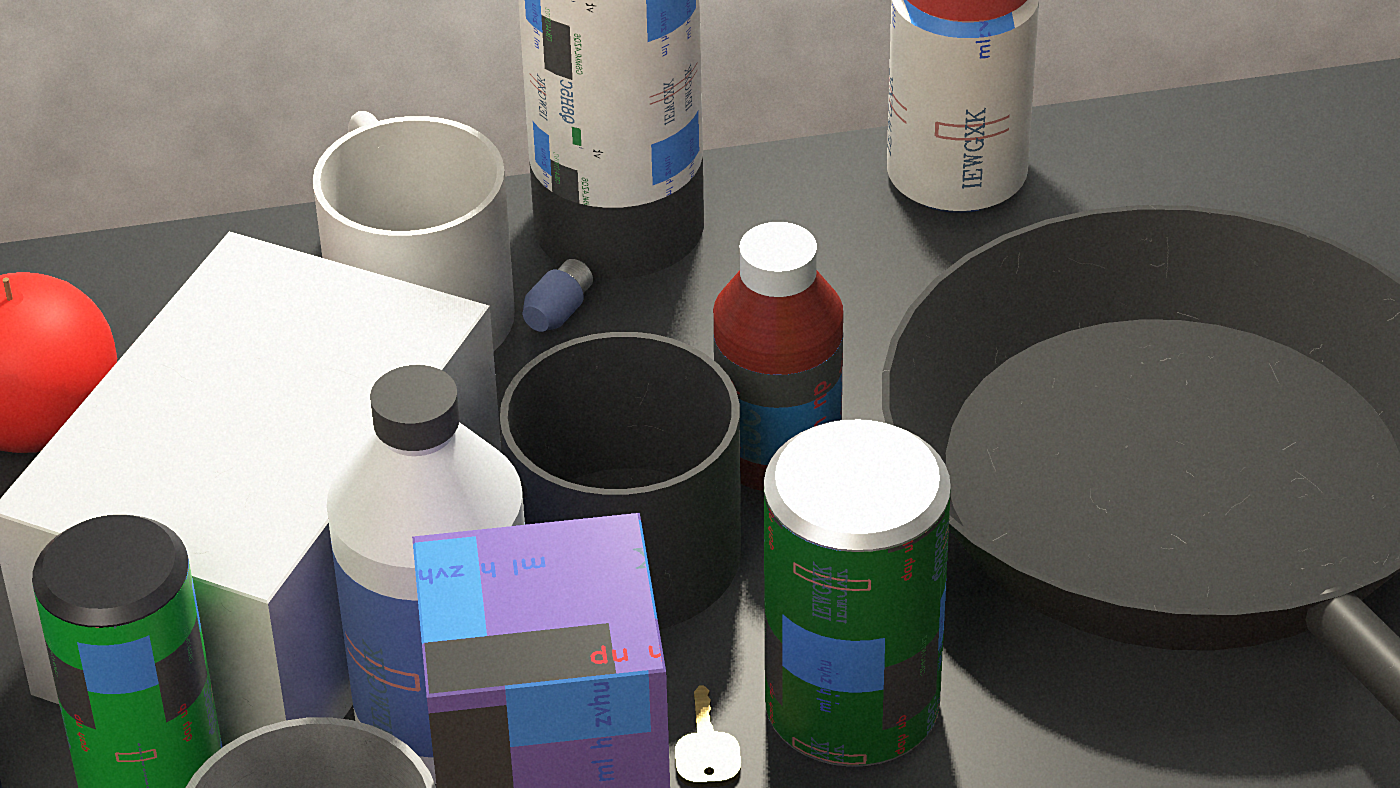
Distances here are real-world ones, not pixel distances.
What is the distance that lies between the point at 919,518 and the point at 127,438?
0.30m

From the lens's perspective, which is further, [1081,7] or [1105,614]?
[1081,7]

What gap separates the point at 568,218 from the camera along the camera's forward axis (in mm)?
1387

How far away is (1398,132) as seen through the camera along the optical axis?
4.817 ft

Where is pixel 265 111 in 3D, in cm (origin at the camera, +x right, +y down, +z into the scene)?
(-24.8, -16.1, 182.8)

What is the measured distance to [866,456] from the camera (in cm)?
114.0

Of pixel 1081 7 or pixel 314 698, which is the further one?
pixel 1081 7

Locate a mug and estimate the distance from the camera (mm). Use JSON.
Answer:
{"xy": [635, 440], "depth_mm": 1297}

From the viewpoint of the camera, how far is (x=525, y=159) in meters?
1.89

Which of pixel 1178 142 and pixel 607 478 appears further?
pixel 1178 142

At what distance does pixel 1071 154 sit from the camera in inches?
57.50

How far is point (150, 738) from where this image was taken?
111.5cm

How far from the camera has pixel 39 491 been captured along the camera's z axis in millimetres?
1167

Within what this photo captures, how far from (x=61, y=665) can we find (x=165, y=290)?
334 millimetres

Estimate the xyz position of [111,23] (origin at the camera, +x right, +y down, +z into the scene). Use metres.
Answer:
(-0.324, -0.204, 1.768)

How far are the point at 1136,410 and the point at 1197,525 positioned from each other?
0.07m

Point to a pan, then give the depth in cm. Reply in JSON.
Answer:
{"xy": [1169, 427], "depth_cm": 132.0}

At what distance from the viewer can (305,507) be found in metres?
1.16

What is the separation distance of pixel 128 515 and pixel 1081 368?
434 mm
